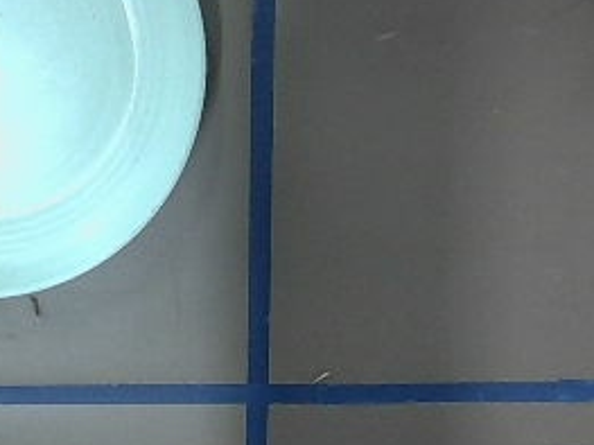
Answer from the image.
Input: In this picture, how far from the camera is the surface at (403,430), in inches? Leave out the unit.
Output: 19.9
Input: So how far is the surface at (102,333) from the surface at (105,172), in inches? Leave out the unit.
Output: 3.1
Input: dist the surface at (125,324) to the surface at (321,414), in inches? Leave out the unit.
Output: 4.0
